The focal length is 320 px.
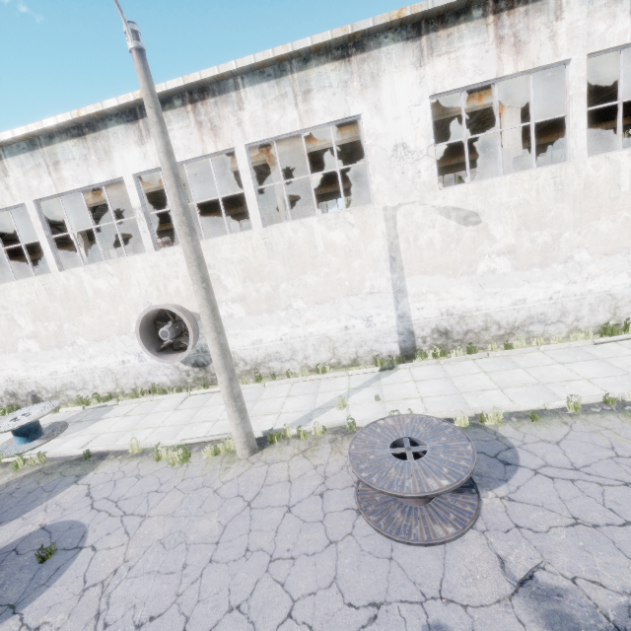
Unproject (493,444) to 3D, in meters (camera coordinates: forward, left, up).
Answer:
(6.34, -3.57, -2.58)

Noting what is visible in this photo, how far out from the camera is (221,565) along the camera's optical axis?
4.94 metres

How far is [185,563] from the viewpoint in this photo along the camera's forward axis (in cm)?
509

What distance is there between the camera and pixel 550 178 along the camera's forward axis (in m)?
9.28

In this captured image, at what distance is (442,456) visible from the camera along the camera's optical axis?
199 inches

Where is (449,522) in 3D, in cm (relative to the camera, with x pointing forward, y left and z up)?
(486, -206, -318)

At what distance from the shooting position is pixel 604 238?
948 cm

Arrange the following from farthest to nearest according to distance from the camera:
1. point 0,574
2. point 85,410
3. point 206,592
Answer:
point 85,410 > point 0,574 > point 206,592

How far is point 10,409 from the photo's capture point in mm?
13617

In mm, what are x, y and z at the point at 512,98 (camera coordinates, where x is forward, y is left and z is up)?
(11000, -6858, 7580)

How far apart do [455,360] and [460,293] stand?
2200 mm

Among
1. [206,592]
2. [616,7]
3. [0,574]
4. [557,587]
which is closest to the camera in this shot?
[557,587]

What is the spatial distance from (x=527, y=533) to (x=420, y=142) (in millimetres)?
9681

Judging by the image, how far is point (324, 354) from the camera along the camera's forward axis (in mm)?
11484

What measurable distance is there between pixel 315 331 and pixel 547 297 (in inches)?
300

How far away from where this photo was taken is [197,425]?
9.48m

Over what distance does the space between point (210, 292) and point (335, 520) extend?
493 cm

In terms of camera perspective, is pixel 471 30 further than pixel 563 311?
No

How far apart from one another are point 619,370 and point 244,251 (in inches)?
440

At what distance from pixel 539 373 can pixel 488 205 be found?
16.8 feet

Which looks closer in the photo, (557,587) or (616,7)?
(557,587)

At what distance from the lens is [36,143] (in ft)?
35.8

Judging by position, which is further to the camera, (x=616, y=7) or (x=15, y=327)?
(x=15, y=327)
